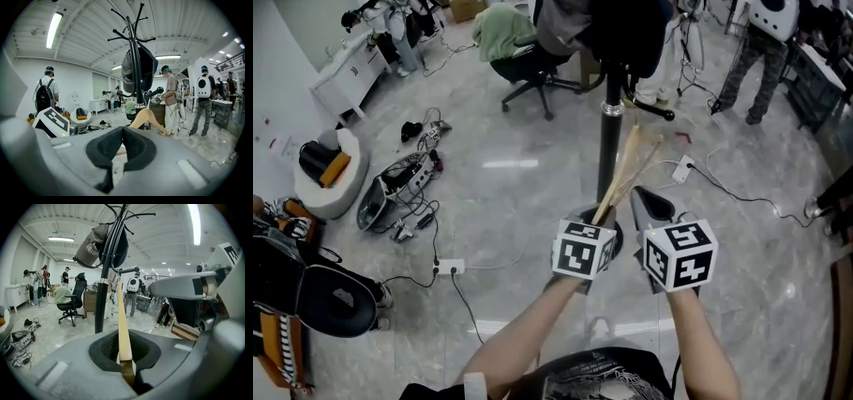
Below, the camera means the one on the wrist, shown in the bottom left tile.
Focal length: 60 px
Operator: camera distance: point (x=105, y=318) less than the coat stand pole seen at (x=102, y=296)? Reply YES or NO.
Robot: NO.
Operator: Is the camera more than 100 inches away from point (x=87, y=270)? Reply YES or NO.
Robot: YES.
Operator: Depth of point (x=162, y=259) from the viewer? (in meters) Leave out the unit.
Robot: 2.266
